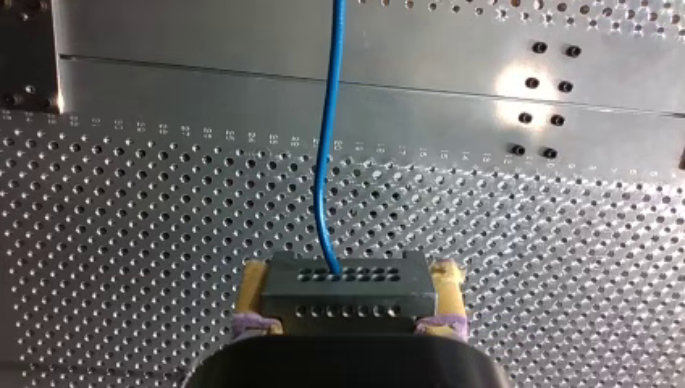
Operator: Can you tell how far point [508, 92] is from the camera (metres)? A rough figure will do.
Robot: 0.45 m
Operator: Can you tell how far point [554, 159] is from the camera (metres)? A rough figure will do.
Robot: 0.46 m
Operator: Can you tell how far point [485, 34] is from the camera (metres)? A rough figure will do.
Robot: 0.43 m
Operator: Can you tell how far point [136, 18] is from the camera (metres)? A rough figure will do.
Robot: 0.42 m
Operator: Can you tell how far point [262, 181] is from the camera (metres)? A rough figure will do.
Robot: 0.47 m
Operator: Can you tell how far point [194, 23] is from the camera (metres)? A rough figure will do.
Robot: 0.42 m
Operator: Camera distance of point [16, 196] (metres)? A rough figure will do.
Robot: 0.47 m
